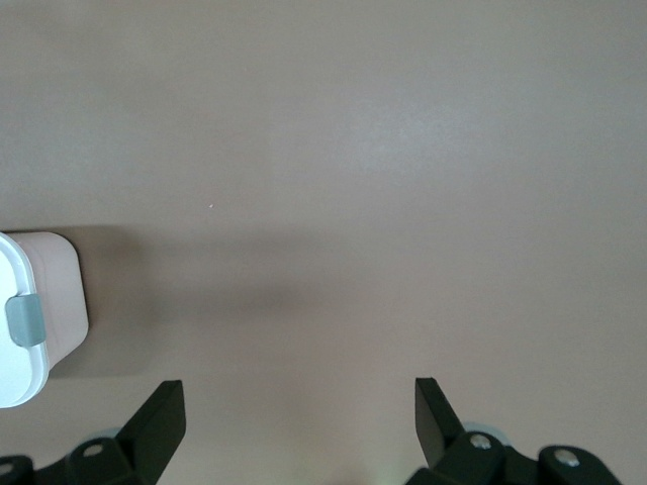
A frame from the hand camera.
Please tell me the depth of the point at <101, 192> as seen from the camera.
a: 39.2 cm b: 25.5 cm c: 60.5 cm d: 16.5 cm
=> c
What is the depth value of the point at <418, 444>?
a: 127.1 cm b: 65.9 cm c: 34.1 cm d: 245.4 cm
=> b
the depth at the point at <194, 27>?
a: 55.8 cm b: 14.7 cm c: 28.6 cm
=> a
camera to the point at <616, 344> distance pls
a: 35.4 cm b: 61.6 cm
=> b
How far off is the point at <567, 332> from whoever took this picture?
a: 185.7 cm b: 61.6 cm c: 128.5 cm d: 89.0 cm
=> b
Based on this photo, what's the distance between the point at <101, 192> and the point at <194, 27>?
a: 9.1 cm b: 16.1 cm c: 28.5 cm d: 5.1 cm
=> c
